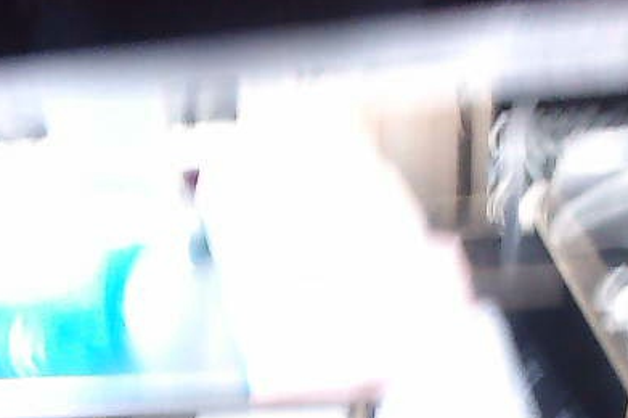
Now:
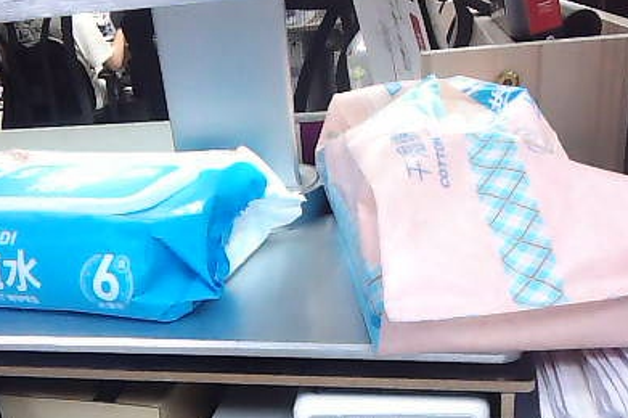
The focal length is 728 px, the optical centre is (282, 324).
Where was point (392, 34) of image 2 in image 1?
hidden
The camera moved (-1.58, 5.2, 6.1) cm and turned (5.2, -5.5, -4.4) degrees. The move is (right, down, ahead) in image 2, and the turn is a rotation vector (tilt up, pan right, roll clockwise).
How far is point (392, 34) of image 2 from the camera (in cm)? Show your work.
Match in image 1: hidden, so can't triangulate
Depth ~ 53.1 cm
